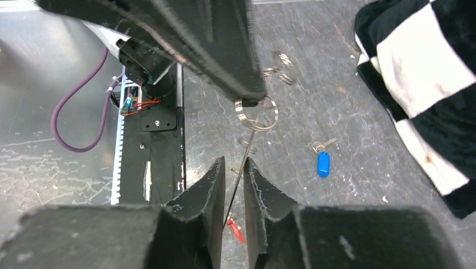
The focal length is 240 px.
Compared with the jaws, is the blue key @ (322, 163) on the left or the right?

right

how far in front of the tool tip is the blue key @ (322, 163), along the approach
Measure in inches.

~6.2in

